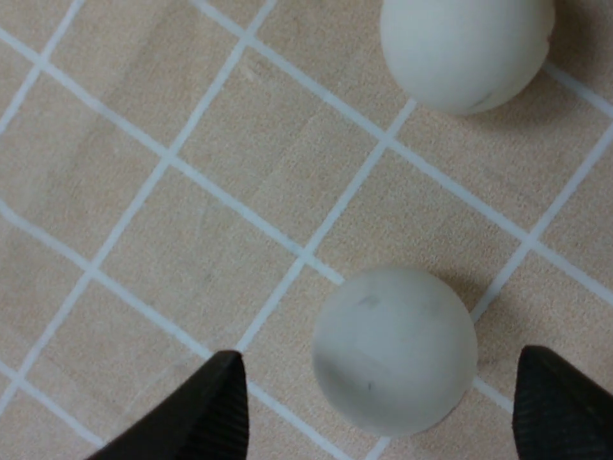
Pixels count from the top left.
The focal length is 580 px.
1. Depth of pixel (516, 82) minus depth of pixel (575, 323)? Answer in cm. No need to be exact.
-2cm
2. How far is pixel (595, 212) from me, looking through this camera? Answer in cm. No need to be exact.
15cm
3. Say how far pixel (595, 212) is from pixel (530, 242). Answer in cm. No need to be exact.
2cm
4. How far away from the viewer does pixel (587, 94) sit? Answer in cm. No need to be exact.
15cm
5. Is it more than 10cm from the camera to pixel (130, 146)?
yes
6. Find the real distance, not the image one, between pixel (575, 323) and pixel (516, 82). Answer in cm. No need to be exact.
7cm
